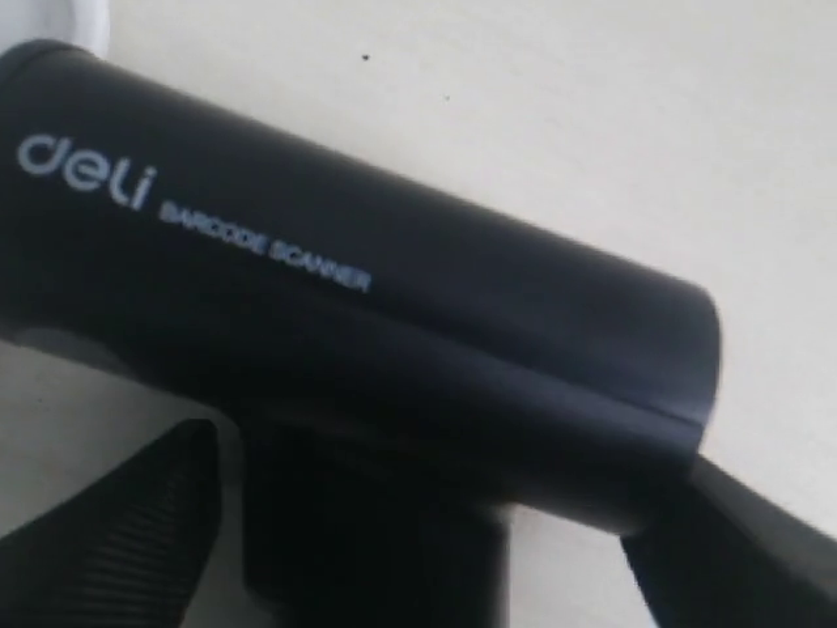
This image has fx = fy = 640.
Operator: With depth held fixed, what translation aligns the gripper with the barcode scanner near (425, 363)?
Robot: 0.1 cm to the right, 3.7 cm up.
